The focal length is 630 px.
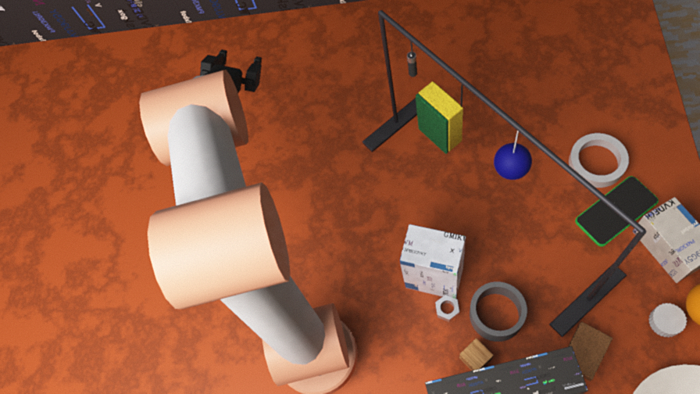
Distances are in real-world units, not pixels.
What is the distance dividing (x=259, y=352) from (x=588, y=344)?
0.571 m

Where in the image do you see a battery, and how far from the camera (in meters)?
(412,64), 1.011 meters

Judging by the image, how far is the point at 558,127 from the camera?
1.245 m

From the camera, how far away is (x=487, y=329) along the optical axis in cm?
106.1

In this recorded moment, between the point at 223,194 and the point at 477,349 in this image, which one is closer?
the point at 223,194

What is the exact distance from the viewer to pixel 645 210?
1.145 meters

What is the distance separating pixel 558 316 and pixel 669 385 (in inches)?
7.73

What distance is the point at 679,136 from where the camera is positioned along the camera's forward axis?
1202 millimetres

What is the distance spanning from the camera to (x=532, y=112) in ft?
4.155

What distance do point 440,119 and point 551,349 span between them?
1.449 ft

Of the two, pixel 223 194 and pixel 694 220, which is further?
pixel 694 220

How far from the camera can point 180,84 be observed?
860mm

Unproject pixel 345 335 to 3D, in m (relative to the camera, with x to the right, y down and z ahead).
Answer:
(-0.008, 0.242, 1.104)

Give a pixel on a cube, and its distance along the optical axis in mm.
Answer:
(476, 356), 1055 mm

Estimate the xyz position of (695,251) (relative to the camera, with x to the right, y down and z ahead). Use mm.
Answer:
(568, 89, 1038)

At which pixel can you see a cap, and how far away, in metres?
(667,320), 1.050 metres

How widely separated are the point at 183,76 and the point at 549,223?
851 mm

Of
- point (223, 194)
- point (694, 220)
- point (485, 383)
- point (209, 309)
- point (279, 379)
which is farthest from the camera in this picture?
point (209, 309)

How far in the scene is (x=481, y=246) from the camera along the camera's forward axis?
1.170m

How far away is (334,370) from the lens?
3.293 ft

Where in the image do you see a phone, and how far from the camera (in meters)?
[608, 221], 1.147 meters
